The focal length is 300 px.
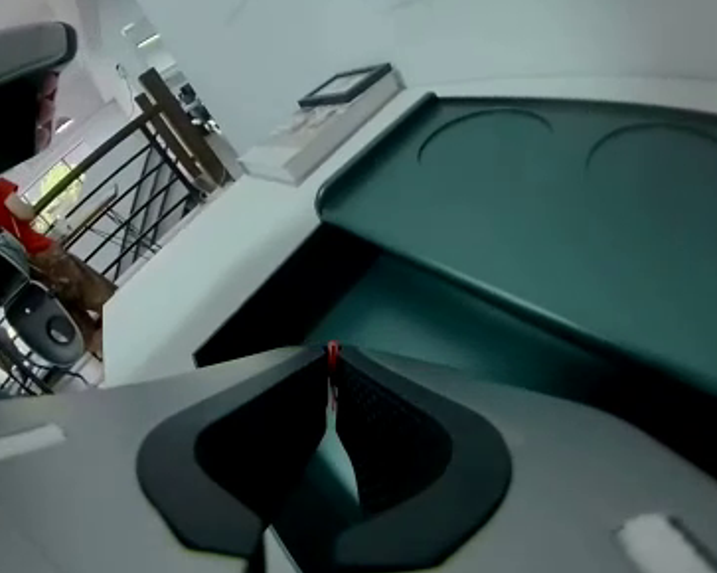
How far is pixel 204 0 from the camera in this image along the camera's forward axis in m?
0.498

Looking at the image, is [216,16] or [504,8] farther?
[216,16]

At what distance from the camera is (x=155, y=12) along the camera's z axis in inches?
26.85

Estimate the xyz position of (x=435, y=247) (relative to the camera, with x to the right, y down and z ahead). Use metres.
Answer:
(0.035, -0.016, 0.132)

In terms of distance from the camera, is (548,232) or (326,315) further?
(326,315)

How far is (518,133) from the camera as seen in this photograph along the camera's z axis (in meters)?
0.143

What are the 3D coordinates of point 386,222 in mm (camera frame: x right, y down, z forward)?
(15, -33, 153)

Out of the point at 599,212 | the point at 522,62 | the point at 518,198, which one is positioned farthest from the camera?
the point at 522,62

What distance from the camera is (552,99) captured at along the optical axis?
14.0 cm

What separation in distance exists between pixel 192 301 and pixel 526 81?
483 mm

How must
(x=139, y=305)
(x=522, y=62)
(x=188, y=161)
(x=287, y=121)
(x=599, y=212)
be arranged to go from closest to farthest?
(x=599, y=212)
(x=522, y=62)
(x=139, y=305)
(x=287, y=121)
(x=188, y=161)

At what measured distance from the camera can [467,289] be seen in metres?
0.118

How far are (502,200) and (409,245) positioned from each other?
1.90 inches

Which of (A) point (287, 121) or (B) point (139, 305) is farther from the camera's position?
(A) point (287, 121)

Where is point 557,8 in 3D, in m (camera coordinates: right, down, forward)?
(0.227, -0.278, 0.198)

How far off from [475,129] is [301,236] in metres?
0.203

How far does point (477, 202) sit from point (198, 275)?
330 millimetres

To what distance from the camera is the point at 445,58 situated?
33.4 cm

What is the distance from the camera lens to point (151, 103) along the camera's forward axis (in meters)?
1.986

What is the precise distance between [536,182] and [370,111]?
355 mm

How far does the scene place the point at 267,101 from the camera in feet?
2.391

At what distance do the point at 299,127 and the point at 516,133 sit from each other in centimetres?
35.7

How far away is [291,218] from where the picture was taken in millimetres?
334
